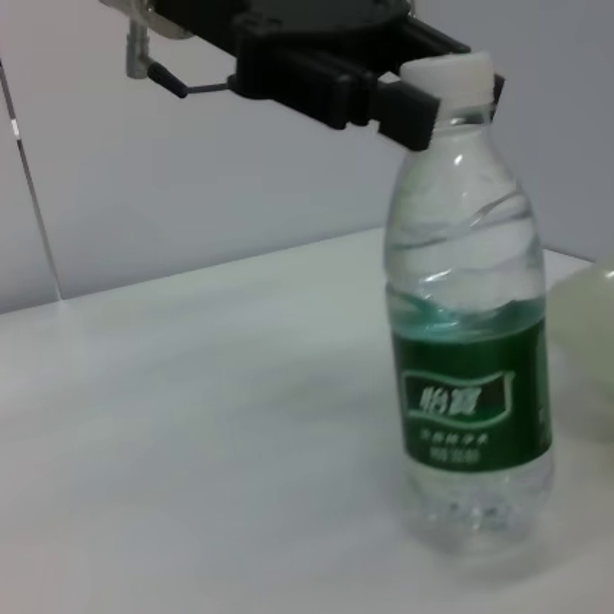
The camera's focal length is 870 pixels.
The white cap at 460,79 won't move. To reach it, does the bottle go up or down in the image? up
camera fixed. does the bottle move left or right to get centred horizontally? left
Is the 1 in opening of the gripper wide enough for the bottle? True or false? false
